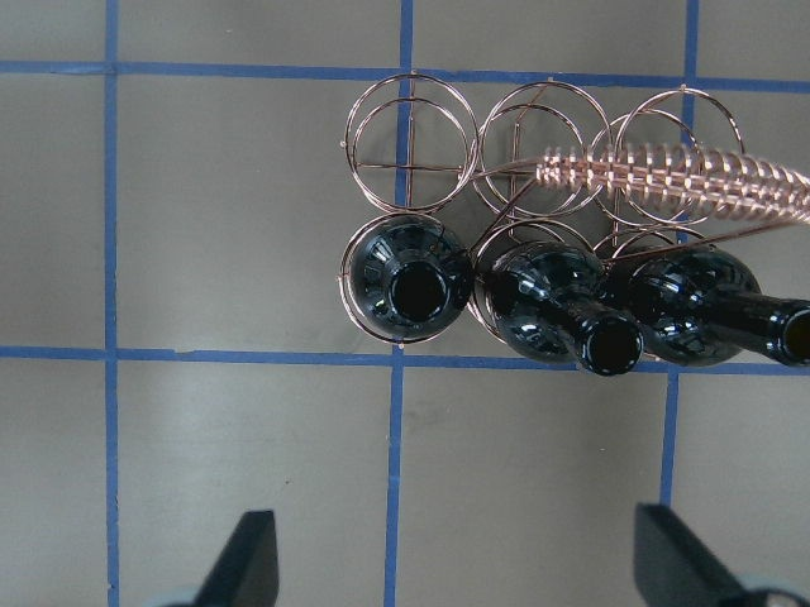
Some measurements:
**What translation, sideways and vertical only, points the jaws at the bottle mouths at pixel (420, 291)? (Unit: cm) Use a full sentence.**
To face the bottle mouths at pixel (420, 291) head-on, the hand should translate 0.7cm to the left and 5.6cm up.

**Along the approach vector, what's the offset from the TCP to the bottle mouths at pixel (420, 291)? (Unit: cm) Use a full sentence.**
Along where the gripper points, the separation between its tips and the bottle mouths at pixel (420, 291) is 8.9cm.

